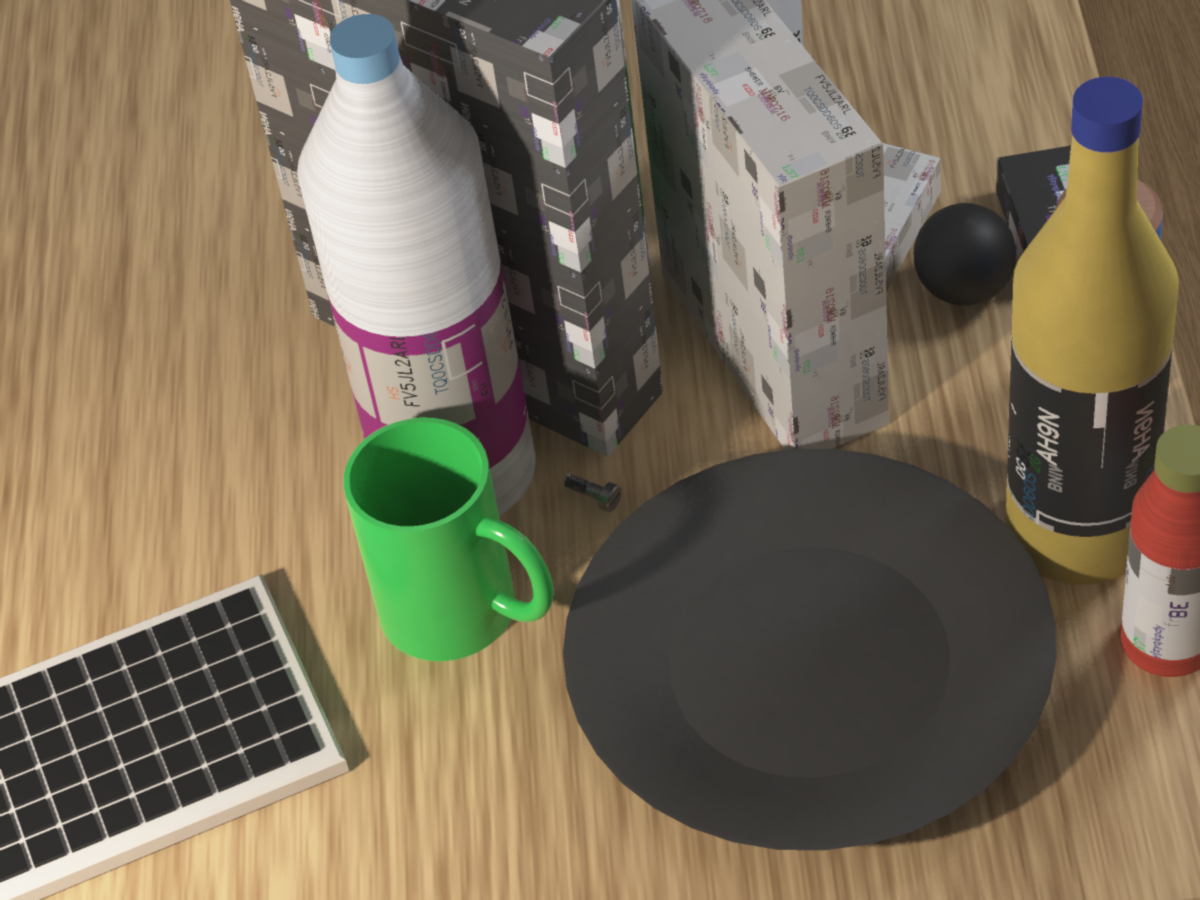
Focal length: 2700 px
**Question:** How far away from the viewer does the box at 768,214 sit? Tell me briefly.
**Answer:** Close to 131 cm.

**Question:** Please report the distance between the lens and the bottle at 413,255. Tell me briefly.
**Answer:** 128 cm from the camera.

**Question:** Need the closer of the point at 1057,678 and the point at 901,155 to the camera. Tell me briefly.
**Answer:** The point at 1057,678 is closest.

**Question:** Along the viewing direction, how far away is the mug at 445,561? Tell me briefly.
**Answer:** Around 132 cm.

